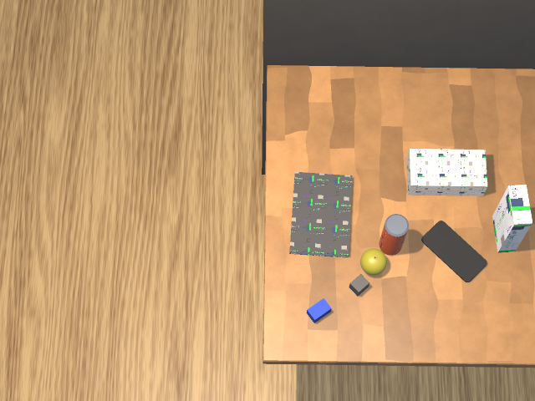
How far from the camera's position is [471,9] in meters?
2.578

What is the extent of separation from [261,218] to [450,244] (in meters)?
0.877

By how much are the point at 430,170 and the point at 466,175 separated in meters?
0.085

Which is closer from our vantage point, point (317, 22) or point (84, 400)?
point (317, 22)

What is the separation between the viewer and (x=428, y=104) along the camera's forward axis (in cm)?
279.3

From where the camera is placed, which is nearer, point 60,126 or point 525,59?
point 525,59

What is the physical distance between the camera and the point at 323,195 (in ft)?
8.800

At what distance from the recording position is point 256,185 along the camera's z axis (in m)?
3.449

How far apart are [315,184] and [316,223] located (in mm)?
98

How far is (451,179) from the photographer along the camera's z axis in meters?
2.656

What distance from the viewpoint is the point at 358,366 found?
324.8cm

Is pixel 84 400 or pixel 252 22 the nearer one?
pixel 84 400

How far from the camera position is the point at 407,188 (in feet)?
8.895

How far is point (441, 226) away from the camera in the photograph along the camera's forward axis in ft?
8.752

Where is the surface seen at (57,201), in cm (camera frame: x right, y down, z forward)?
(-62.2, 0.4, 342.4)

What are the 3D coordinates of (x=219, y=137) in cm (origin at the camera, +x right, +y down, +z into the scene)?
(-14.6, -19.1, 350.6)

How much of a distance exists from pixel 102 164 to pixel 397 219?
1.224 meters
